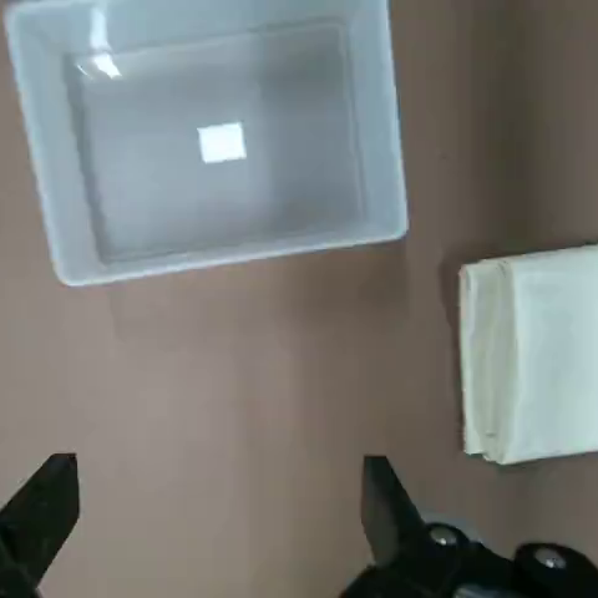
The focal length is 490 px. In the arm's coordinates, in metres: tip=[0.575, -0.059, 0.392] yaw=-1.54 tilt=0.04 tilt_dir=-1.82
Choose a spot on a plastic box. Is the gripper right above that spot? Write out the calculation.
Plastic box: at (206, 131)
Spot straight below the gripper: (234, 303)
Gap right in the picture ≈ -0.028 m
Gap up in the picture ≈ 0.187 m
Picture right, in the arm's axes = (cos(yaw), sin(yaw)) = (cos(-1.54), sin(-1.54)) = (0.031, -1.000)
Picture up, in the arm's axes = (-sin(yaw), cos(yaw)) = (1.000, 0.031)
Move = gap right × picture right + gap up × picture up = -0.028 × (0.031, -1.000) + 0.187 × (1.000, 0.031) = (0.186, 0.034) m
Target = tip + move = (0.575, -0.059) + (0.186, 0.034) = (0.761, -0.025) m
Length of the move = √(0.186² + 0.034²) = 0.189 m
Lined up (within 0.02 m)? 0.189 ≥ 0.02, so no
